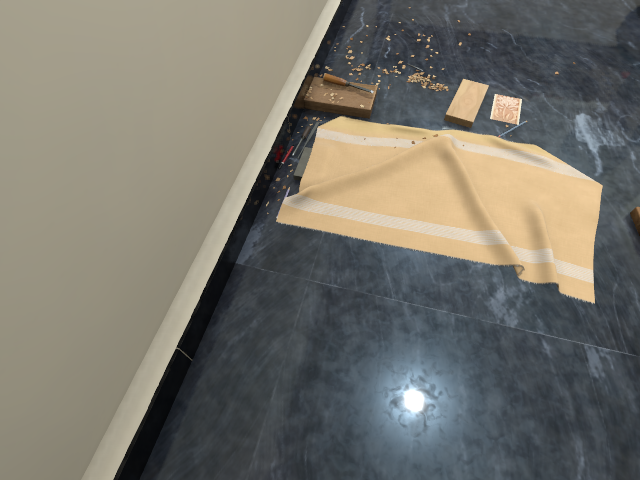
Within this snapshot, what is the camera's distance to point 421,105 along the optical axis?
62.31 inches

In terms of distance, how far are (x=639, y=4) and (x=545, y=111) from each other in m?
1.157

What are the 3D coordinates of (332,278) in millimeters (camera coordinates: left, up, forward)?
(-38, -118, 1147)

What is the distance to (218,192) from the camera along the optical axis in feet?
3.615

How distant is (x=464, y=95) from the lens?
1566mm

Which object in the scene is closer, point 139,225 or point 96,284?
point 96,284

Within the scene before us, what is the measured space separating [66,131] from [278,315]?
69.9 centimetres

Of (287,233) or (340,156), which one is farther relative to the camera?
(340,156)

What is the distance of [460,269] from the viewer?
3.788 ft

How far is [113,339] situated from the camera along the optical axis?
77.1 centimetres

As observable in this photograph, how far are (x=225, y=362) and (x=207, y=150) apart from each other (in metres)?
0.572

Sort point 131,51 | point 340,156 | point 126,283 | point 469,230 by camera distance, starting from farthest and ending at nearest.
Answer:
point 340,156, point 469,230, point 126,283, point 131,51

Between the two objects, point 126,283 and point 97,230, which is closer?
point 97,230

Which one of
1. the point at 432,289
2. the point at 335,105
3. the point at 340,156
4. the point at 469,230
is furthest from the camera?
the point at 335,105

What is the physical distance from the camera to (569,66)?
67.34 inches

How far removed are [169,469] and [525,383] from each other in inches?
35.84

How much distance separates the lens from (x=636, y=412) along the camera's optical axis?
927 mm

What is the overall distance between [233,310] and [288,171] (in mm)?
566

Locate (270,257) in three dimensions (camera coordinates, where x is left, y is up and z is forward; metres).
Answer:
(0.158, -0.056, 1.192)

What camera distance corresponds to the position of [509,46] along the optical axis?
180.8 centimetres

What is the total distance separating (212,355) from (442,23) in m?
1.941

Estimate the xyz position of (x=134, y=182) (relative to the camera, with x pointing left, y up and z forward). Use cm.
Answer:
(36.5, 11.3, 73.4)

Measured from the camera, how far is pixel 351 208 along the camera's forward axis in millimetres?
1291
